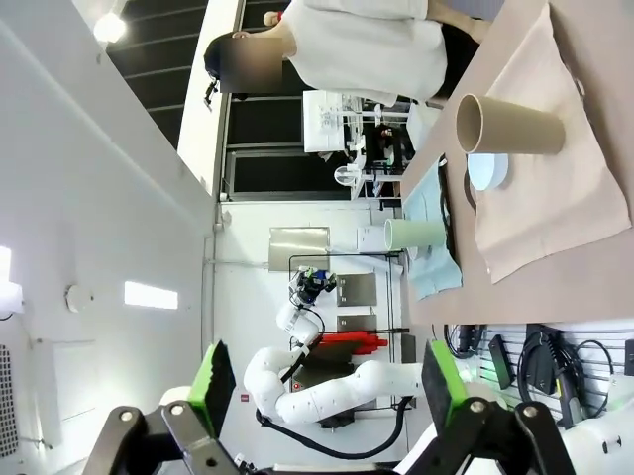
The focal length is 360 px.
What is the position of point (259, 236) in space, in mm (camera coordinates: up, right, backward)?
(124, -772, -4351)

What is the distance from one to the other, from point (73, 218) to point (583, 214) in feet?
7.18

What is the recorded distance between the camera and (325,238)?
4.43 m

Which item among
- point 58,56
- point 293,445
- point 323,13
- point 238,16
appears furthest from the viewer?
point 238,16

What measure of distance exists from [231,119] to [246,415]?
390.4 centimetres

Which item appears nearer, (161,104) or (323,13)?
(323,13)

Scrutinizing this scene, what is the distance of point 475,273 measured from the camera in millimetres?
784

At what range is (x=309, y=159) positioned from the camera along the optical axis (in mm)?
4570

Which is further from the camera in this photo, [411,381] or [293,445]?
[293,445]

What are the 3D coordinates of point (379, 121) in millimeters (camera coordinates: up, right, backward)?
(1245, 575, -3405)

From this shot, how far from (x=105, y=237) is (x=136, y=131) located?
79.3cm

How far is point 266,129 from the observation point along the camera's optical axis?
4.71 metres

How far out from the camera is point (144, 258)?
256.8cm

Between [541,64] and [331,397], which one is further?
[331,397]

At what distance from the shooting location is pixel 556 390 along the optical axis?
624 mm

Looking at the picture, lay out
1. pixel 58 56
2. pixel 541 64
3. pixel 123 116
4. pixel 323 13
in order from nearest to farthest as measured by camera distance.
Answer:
pixel 541 64, pixel 323 13, pixel 58 56, pixel 123 116

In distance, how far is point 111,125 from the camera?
6.267 feet

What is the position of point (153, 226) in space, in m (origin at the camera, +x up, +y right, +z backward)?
(0.163, -1.377, -2.709)

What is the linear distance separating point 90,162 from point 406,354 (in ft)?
12.76

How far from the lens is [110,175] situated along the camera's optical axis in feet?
6.72

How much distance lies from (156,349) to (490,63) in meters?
2.97

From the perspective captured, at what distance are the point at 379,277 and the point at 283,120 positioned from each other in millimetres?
2507

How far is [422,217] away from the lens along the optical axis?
112.3 centimetres
